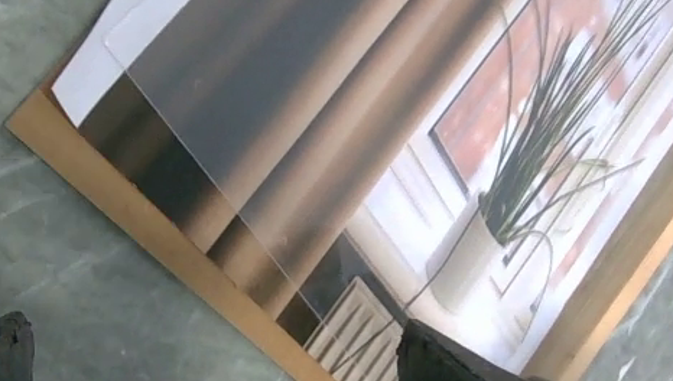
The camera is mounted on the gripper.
Please estimate how far the point at (587, 20) lies from the point at (470, 355). I need it in inches. A rough figure will do.
I get 11 inches.
Depth of the point at (587, 20) from the viewer in inches? A rough figure will do.
Roughly 13 inches from the viewpoint.
Which is nearer to us in this shot, the point at (32, 81) or the point at (345, 16)?
The point at (32, 81) sits closer.
Say the depth of the point at (457, 136). I need it in inches. A rough figure will do.
It's 12 inches away.
Is the camera more than 19 inches away from the point at (403, 32)? (yes/no)
no
Judging from the image, how far is the point at (32, 81) from the point at (350, 272) in inches? A rough figure will do.
Approximately 6 inches.
